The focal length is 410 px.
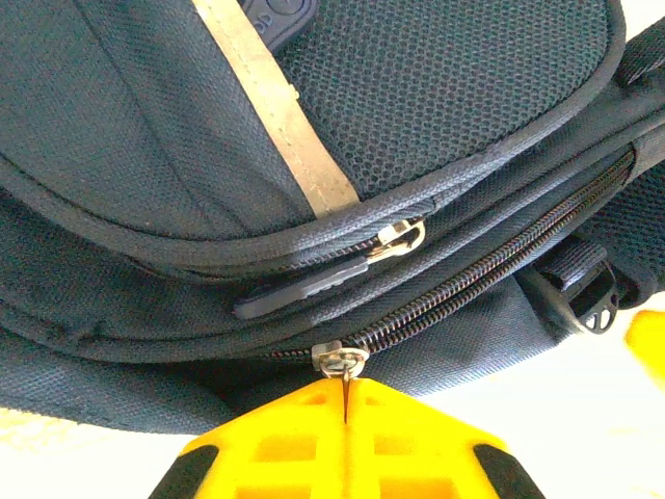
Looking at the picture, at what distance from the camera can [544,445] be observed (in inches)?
8.50

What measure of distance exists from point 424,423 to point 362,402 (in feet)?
0.042

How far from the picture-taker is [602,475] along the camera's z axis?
226mm

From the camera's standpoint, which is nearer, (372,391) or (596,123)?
(372,391)

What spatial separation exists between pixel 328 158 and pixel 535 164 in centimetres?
6.1

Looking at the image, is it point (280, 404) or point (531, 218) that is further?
point (531, 218)

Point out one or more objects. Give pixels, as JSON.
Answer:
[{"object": "main zipper", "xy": [488, 276]}]

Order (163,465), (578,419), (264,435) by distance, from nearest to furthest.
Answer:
(264,435) → (163,465) → (578,419)

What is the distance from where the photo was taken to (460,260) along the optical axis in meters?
0.113

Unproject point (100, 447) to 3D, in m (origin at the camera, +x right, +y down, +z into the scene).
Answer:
(-0.090, 0.077, 0.157)

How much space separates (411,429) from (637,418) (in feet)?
0.797

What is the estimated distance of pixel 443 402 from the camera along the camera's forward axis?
201mm

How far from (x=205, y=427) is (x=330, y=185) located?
0.072 m

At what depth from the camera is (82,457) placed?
156 mm

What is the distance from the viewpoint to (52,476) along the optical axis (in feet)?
0.502

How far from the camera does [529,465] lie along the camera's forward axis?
213mm

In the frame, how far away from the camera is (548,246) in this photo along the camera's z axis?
12.4 cm

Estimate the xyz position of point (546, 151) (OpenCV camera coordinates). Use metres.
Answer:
(0.061, -0.028, 0.114)
